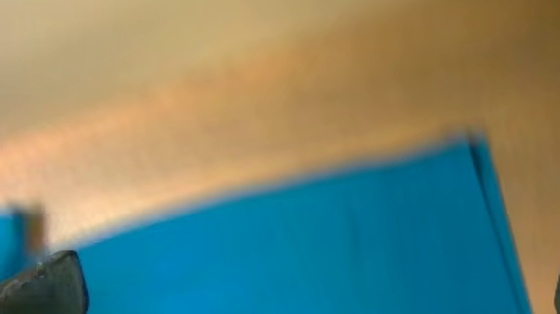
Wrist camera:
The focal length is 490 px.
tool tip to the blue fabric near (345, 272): 34 centimetres.
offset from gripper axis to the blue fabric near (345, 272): Right by 1 centimetre, then down by 24 centimetres.
